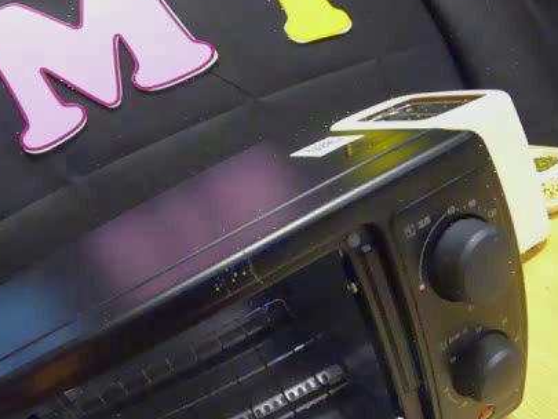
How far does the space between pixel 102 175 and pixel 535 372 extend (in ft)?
2.099

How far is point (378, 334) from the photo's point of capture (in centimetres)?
17.5

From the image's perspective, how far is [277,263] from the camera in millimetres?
145

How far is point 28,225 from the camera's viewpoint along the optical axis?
2.054ft

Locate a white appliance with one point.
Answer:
(471, 124)

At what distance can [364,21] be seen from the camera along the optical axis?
841mm

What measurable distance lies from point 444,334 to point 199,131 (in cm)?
61.2

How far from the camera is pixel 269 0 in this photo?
76.4 cm

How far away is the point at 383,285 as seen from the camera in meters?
0.170

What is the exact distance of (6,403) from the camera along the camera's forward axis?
0.114 metres

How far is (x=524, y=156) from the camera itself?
1.140 ft

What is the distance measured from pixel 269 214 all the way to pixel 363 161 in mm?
54

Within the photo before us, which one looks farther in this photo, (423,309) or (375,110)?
(375,110)

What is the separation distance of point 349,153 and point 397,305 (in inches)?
3.45

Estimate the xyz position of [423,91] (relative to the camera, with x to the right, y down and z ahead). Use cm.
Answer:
(31.4, -29.2, 89.8)

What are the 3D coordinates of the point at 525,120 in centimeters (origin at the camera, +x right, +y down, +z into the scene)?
(57.4, -25.8, 90.7)

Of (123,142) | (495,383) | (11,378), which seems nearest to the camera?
(11,378)

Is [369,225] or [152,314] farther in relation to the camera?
[369,225]

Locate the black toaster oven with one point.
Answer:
(237, 234)
